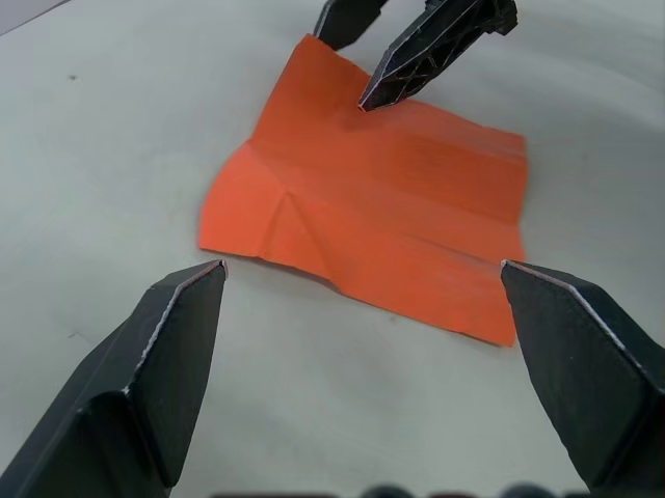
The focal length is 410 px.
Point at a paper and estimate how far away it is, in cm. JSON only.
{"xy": [310, 201], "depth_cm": 17.5}
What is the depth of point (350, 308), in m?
0.163
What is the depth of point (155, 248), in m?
0.169
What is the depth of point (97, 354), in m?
0.062
